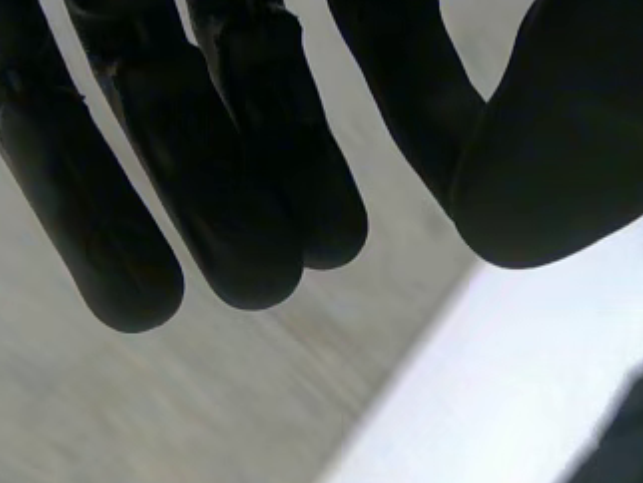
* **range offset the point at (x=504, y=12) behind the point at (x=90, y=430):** 24.1 cm
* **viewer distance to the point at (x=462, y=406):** 66.2 cm
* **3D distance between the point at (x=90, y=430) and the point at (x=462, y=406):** 32.9 cm
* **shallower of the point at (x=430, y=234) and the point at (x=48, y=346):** the point at (x=48, y=346)
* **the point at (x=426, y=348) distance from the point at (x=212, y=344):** 22.5 cm
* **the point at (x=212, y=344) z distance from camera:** 74.5 cm
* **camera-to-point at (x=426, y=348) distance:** 81.6 cm
